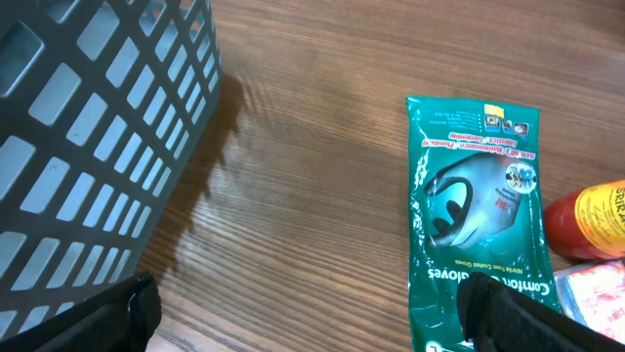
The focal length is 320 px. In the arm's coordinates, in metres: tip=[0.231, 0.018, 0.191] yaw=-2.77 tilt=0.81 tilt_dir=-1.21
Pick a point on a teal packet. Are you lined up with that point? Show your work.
Teal packet: pixel (476, 210)
Spot straight below the gripper: (308, 292)
Gap right in the picture ≈ 0.156 m
Gap up in the picture ≈ 0.073 m
Picture right, in the arm's axes = (cos(yaw), sin(yaw)) = (cos(-2.77), sin(-2.77)) = (-0.932, -0.363)
Picture up, in the arm's axes = (-sin(yaw), cos(yaw)) = (0.363, -0.932)
Move = gap right × picture right + gap up × picture up = 0.156 × (-0.932, -0.363) + 0.073 × (0.363, -0.932) = (-0.119, -0.125) m
Target = tip + move = (0.231, 0.018) + (-0.119, -0.125) = (0.112, -0.107) m
Distance to move = √((-0.119)² + (-0.125)²) = 0.173 m
Lined up (within 0.02 m)? 0.173 ≥ 0.02, so no
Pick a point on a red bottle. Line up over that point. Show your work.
Red bottle: pixel (584, 216)
Spot straight below the gripper: (308, 292)
Gap right in the picture ≈ 0.228 m
Gap up in the picture ≈ 0.060 m
Picture right, in the arm's axes = (cos(yaw), sin(yaw)) = (cos(-2.77), sin(-2.77)) = (-0.932, -0.363)
Picture up, in the arm's axes = (-sin(yaw), cos(yaw)) = (0.363, -0.932)
Move = gap right × picture right + gap up × picture up = 0.228 × (-0.932, -0.363) + 0.060 × (0.363, -0.932) = (-0.191, -0.139) m
Target = tip + move = (0.231, 0.018) + (-0.191, -0.139) = (0.040, -0.121) m
Distance to move = √((-0.191)² + (-0.139)²) = 0.236 m
Lined up before the move (within 0.02 m)? 0.236 ≥ 0.02, so no
